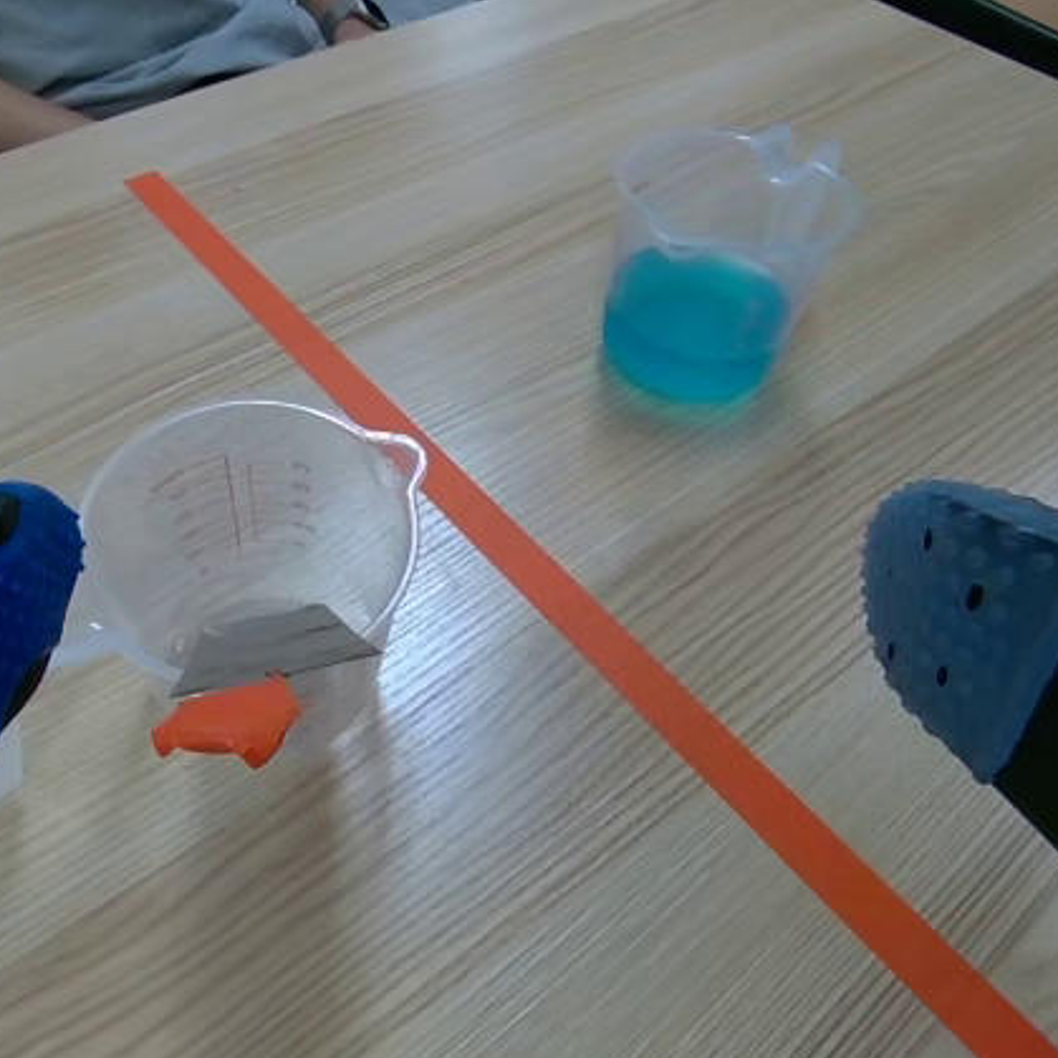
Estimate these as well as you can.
> Which is nearer in depth, the wristwatch at (354,3) or the blue-liquid cup at (736,218)?
Of the wristwatch at (354,3) and the blue-liquid cup at (736,218), the one in front from the camera's view is the blue-liquid cup.
> How wide is the blue-liquid cup at (736,218) where the fingers would close on it? No need to be exact.
The real width of the blue-liquid cup at (736,218) is roughly 3 in.
> Along whichever side is longest, how long is the blue-liquid cup at (736,218)? No need to be exact.
The object referred to as the blue-liquid cup at (736,218) is roughly 4 in long.
